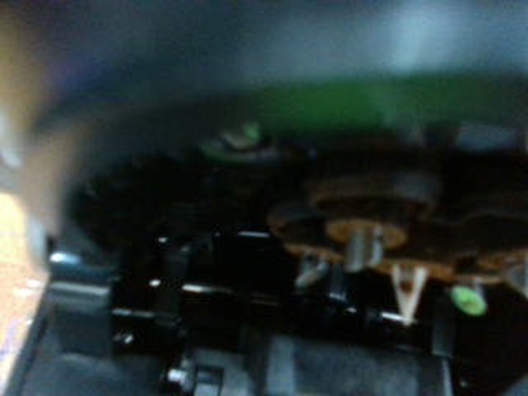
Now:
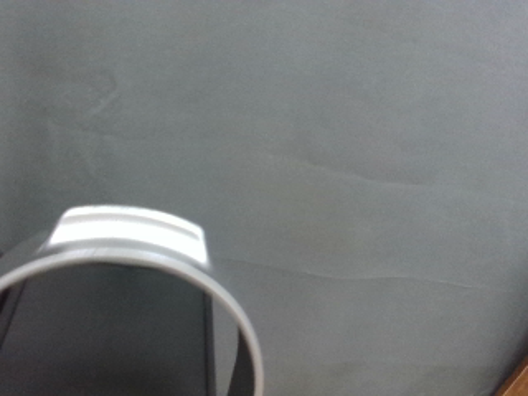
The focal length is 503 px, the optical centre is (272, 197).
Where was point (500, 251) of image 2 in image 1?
out of view
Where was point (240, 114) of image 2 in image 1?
out of view
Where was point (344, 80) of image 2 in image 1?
out of view
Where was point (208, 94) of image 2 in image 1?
out of view
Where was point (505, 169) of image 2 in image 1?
out of view
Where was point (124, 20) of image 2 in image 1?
out of view
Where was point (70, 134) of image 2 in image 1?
out of view
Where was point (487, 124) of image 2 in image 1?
out of view
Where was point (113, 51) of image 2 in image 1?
out of view
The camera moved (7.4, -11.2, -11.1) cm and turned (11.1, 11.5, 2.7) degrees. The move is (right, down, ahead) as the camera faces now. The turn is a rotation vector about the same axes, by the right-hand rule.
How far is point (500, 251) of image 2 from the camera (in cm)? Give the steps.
In image 1: out of view, so can't triangulate
Estimated depth ≈ 63.3 cm
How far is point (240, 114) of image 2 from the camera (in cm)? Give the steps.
In image 1: out of view, so can't triangulate
Estimated depth ≈ 47.5 cm
